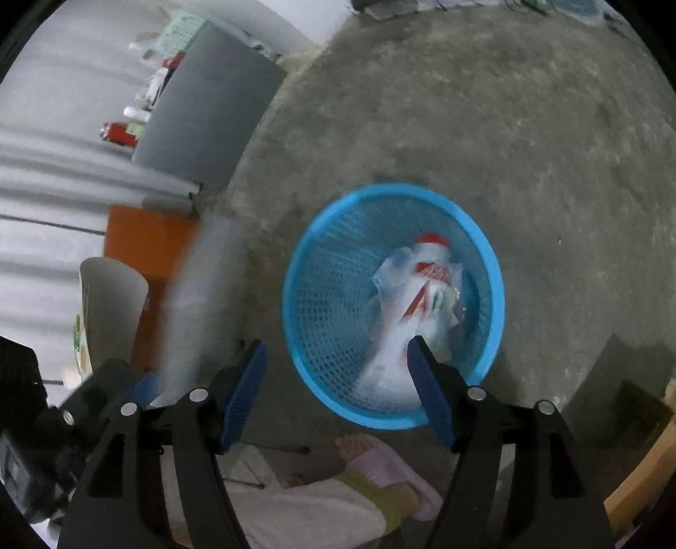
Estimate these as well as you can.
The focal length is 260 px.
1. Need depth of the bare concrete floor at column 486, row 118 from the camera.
Close to 14.5 inches.
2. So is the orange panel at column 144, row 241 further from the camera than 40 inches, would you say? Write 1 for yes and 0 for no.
0
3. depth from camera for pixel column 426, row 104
Approximately 17.6 inches.
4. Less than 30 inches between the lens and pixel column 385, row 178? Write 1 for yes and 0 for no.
1
